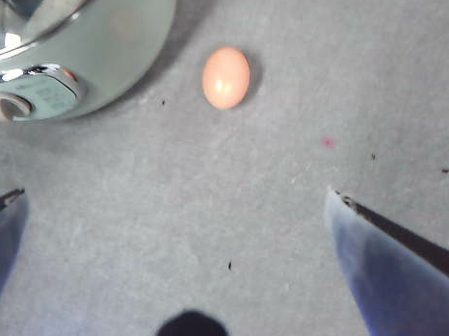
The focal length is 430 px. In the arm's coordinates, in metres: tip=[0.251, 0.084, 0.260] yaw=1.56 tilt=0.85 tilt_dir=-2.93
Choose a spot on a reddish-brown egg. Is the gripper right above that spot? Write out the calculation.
Reddish-brown egg: at (224, 77)
Going straight down, the gripper lands at: (255, 279)
Gap right in the picture ≈ -0.013 m
Gap up in the picture ≈ 0.160 m
Picture right, in the arm's axes = (cos(yaw), sin(yaw)) = (cos(1.56), sin(1.56)) = (0.011, 1.000)
Picture up, in the arm's axes = (-sin(yaw), cos(yaw)) = (-1.000, 0.011)
Move = gap right · picture right + gap up · picture up = -0.013 · (0.011, 1.000) + 0.160 · (-1.000, 0.011) = (-0.160, -0.011) m
Goal = tip + move = (0.251, 0.084) + (-0.160, -0.011) = (0.091, 0.073) m
Length of the move = √((-0.160)² + (-0.011)²) = 0.160 m
Lined up (within 0.02 m)? 0.160 ≥ 0.02, so no
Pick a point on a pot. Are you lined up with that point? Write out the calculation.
Pot: at (64, 40)
Going straight down, the gripper lands at: (255, 279)
Gap right in the picture ≈ -0.120 m
Gap up in the picture ≈ 0.155 m
Picture right, in the arm's axes = (cos(yaw), sin(yaw)) = (cos(1.56), sin(1.56)) = (0.011, 1.000)
Picture up, in the arm's axes = (-sin(yaw), cos(yaw)) = (-1.000, 0.011)
Move = gap right · picture right + gap up · picture up = -0.120 · (0.011, 1.000) + 0.155 · (-1.000, 0.011) = (-0.156, -0.118) m
Goal = tip + move = (0.251, 0.084) + (-0.156, -0.118) = (0.095, -0.034) m
Length of the move = √((-0.156)² + (-0.118)²) = 0.196 m
Lined up (within 0.02 m)? 0.196 ≥ 0.02, so no
